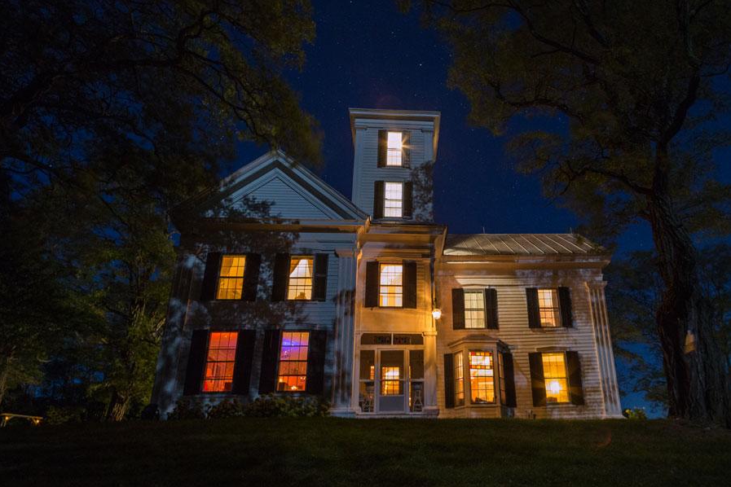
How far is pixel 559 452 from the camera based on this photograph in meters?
7.72

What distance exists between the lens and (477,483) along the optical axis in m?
6.31

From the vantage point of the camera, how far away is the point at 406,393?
14.4m

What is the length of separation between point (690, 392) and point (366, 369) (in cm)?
1014

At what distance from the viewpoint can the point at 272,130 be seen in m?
13.7

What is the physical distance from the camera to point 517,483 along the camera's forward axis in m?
6.35

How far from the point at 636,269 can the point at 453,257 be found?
14.5 meters

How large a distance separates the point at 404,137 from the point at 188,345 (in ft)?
36.6

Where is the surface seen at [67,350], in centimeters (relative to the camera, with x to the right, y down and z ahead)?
(-1167, 420, 1785)

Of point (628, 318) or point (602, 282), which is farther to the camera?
point (628, 318)

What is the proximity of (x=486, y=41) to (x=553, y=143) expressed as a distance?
13.1 feet

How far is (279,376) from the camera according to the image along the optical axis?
44.9ft

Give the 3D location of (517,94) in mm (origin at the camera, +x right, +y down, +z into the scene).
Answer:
(4767, -4701, 14348)

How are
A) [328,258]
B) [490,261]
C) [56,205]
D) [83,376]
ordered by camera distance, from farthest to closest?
[83,376], [490,261], [328,258], [56,205]

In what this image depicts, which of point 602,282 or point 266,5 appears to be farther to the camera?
point 602,282

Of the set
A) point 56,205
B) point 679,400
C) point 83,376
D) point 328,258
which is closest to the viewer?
point 679,400

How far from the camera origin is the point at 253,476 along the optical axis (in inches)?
259

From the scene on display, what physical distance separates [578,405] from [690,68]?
10956mm

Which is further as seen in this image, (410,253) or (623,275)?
(623,275)

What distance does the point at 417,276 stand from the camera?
615 inches

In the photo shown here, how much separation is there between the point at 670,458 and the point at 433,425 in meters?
4.33

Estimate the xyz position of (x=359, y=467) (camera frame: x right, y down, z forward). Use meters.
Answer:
(-0.09, 3.44, 7.00)

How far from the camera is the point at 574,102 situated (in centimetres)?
1355
